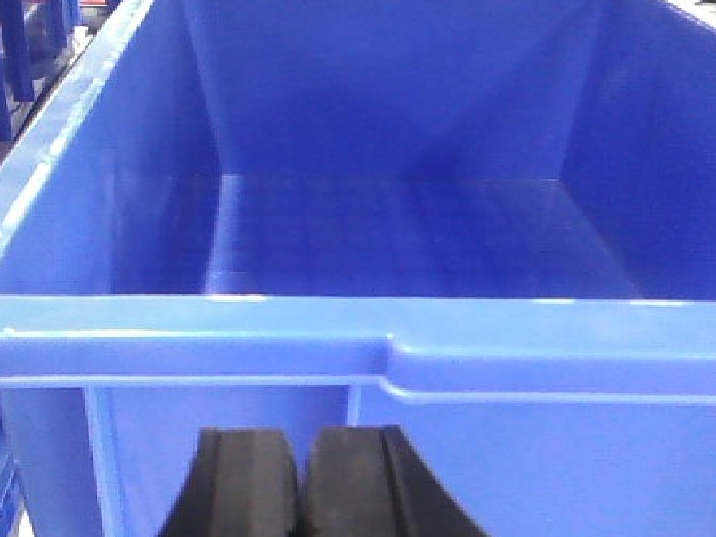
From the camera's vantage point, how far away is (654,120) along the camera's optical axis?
0.52 meters

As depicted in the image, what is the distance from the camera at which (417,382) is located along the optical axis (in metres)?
0.19

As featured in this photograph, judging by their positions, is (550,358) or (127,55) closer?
(550,358)

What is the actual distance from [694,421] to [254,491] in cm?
16.7

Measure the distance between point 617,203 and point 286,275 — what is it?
0.769 feet

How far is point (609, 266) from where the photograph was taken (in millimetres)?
555

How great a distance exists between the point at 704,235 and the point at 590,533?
0.846ft

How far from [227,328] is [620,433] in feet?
0.38

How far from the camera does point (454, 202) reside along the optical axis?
0.64 meters

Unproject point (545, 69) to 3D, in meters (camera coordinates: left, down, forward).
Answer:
(-0.145, -0.155, 0.628)

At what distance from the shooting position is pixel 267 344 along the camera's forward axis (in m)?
0.19

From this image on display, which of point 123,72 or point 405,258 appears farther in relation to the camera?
point 405,258

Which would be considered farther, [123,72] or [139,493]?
[123,72]

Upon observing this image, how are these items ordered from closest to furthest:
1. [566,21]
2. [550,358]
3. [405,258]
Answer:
[550,358], [405,258], [566,21]

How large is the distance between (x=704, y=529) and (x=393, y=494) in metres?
0.20

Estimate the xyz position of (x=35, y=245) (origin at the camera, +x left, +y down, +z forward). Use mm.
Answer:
(99, -7, 238)

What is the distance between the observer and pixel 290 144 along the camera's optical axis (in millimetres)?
647

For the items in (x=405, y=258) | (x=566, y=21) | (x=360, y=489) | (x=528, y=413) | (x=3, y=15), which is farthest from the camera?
(x=3, y=15)

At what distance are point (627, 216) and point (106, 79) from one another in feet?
1.19

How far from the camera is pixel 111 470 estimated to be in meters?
0.22

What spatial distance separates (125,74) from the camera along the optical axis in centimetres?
37.5

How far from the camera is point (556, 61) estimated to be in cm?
62.4

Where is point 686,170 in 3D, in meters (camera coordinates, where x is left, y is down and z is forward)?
(-0.189, -0.057, 0.476)
